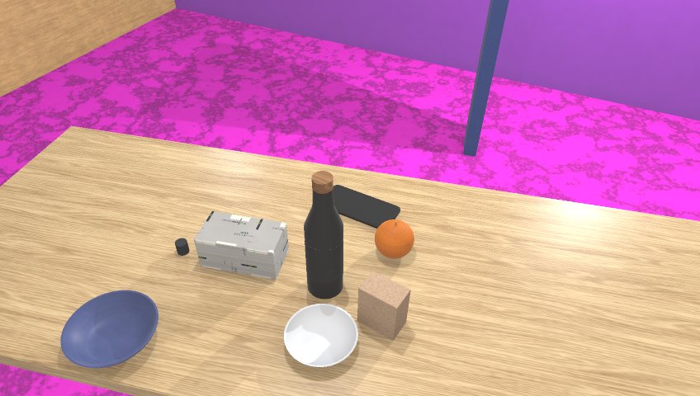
Estimate the camera's range to the bottle @ (323, 240). Report lengths in millimeters. Reply in plain English.
Answer:
From the viewpoint of this photo, the bottle @ (323, 240) is 755 mm away.
farther from camera: the box @ (383, 305) than the phone @ (363, 207)?
Answer:
No.
Let me know the depth of the bowl @ (109, 329). Report lengths in millimeters. Reply in plain English.
Answer:
The bowl @ (109, 329) lies at roughly 789 mm from the camera.
How far is point (512, 204) from where the picture was taken (millimeters)? Reply in plain English.
Answer:
The z-distance from the camera to point (512, 204) is 1029 mm.
Camera distance of point (95, 391) (millimeters)? Reply in plain English.
Answer:
Relative to the camera, point (95, 391) sits at a depth of 1572 mm.
How far apart are the box @ (383, 305) and the bottle @ (323, 240) in real space, point to point (millimeters)? Reply in plain English.
Answer:
Measured in 3D, the distance from the box @ (383, 305) to the bottle @ (323, 240) is 128 mm.
